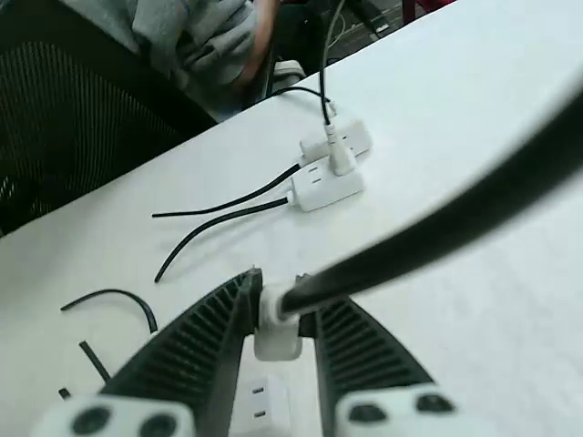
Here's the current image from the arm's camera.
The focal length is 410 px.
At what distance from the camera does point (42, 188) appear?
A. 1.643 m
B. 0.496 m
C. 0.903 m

B.

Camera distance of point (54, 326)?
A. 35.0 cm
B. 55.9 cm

A.

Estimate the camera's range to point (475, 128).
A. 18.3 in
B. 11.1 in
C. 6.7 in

B.

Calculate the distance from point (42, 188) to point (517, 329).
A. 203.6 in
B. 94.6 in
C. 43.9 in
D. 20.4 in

D.

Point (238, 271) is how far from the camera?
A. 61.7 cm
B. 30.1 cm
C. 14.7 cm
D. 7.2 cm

B.

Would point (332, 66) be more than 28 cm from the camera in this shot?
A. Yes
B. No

A.

